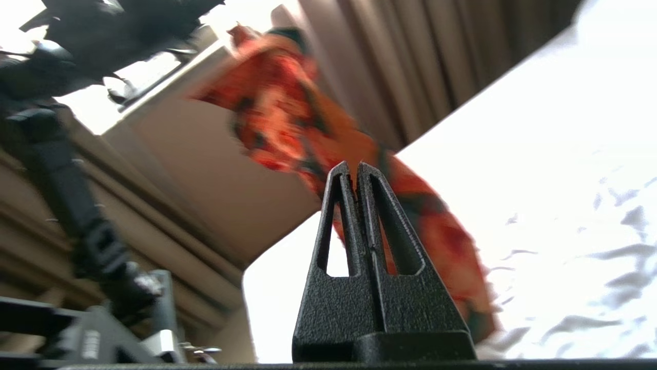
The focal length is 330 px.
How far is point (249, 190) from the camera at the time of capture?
1.773m

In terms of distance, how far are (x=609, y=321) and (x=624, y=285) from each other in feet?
0.253

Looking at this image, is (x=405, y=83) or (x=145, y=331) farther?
(x=405, y=83)

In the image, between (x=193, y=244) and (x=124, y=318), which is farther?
(x=193, y=244)

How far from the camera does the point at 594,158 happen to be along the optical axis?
0.782 meters

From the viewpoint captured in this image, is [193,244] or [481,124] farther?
[193,244]

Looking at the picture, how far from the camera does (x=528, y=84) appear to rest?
104.9 centimetres

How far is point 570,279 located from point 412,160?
0.545m

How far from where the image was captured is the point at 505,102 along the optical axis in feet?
3.434

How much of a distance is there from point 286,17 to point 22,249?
4.798ft

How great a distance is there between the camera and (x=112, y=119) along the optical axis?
1365mm

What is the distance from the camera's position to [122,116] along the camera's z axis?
138.3cm

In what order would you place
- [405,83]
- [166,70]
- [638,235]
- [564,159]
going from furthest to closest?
[405,83] > [166,70] > [564,159] > [638,235]

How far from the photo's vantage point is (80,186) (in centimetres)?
58.8

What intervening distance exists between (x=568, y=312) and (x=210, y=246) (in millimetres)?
1539

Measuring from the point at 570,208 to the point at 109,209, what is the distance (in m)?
1.525

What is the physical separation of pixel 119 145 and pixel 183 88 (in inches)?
13.85

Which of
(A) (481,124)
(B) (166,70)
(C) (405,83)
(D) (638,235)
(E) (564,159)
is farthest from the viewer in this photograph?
(C) (405,83)

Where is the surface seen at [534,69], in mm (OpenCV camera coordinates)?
(676, -393, 1086)

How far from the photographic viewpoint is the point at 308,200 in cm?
198.9

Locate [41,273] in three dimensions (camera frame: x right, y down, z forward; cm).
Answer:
(-112.4, 33.1, 127.8)

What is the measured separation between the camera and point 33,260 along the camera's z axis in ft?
4.098

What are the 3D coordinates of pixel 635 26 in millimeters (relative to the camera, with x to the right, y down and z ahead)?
(741, -392, 797)
